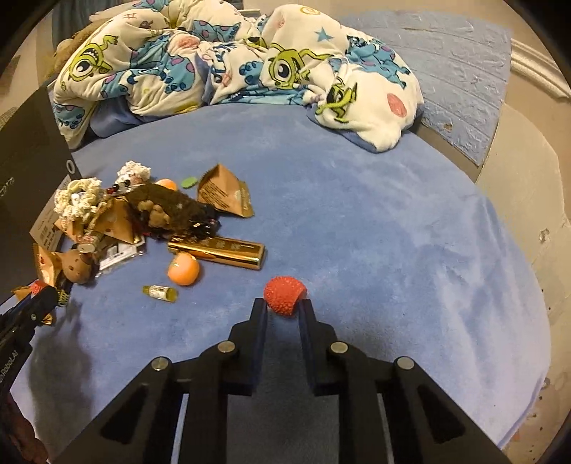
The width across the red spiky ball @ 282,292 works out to 2.0 cm.
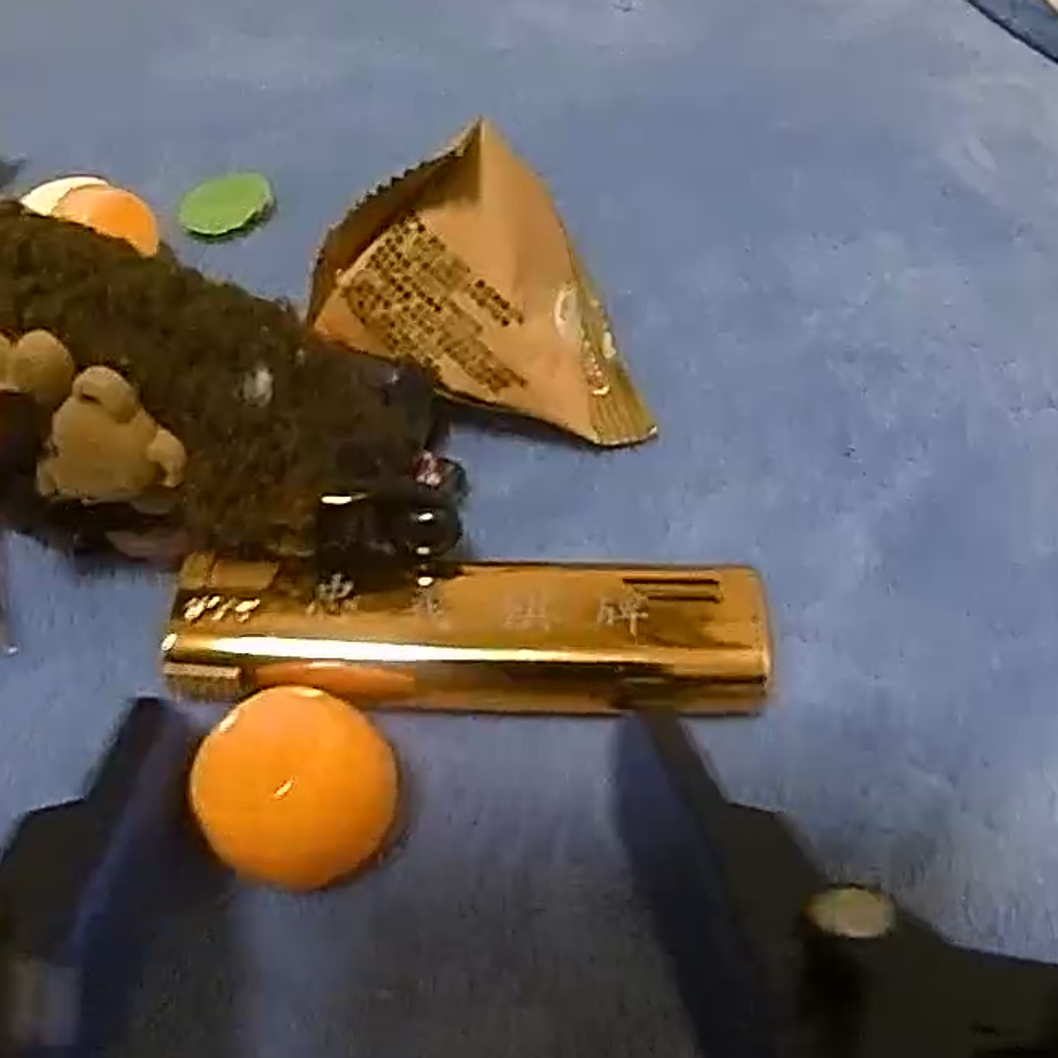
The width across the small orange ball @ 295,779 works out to 2.4 cm.
